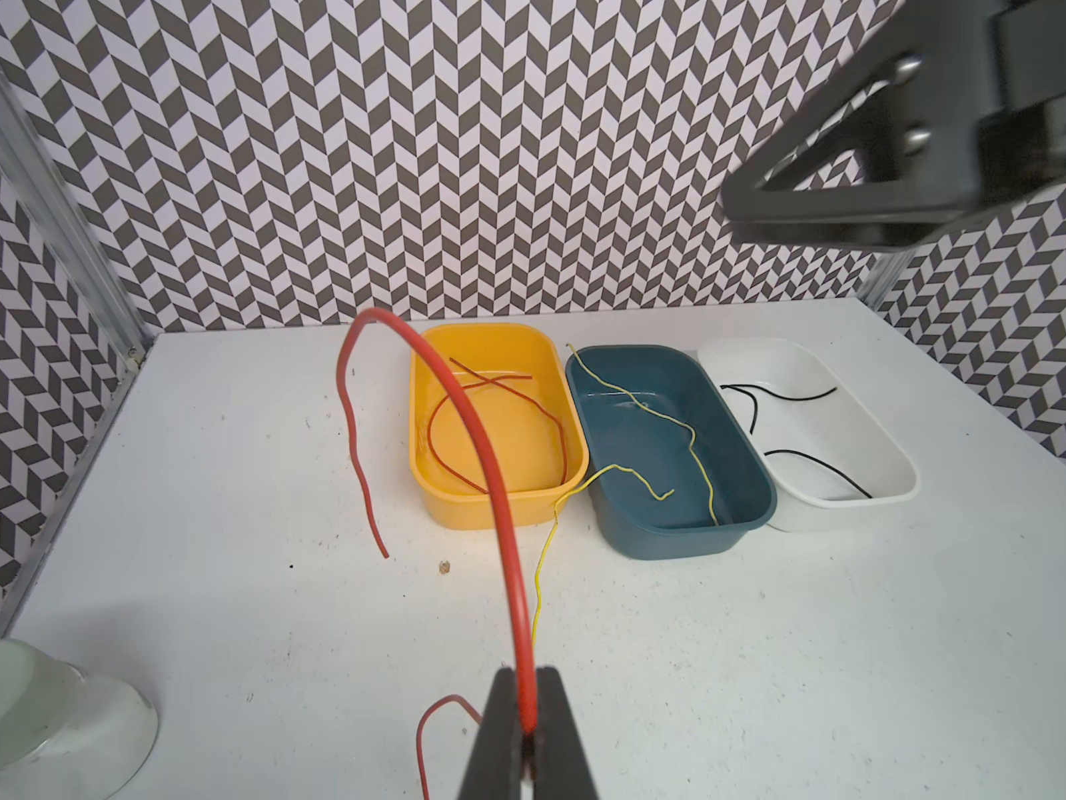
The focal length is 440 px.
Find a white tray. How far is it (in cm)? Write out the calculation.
Location: (829, 426)
Opposite edges: (775, 338), (855, 526)
Size in pixels = √((855 − 775)² + (526 − 338)²) = 204 px
True size ≈ 24.7 cm
Depth = focal length × true size ÷ size in pixels = 440 × 24.7 ÷ 204 = 53.3 cm
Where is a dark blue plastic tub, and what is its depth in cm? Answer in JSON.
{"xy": [651, 529], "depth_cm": 39.5}
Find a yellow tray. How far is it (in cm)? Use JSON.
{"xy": [500, 348], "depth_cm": 59.1}
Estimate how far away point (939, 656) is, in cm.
39.7
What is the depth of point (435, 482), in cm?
47.5
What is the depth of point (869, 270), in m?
0.802
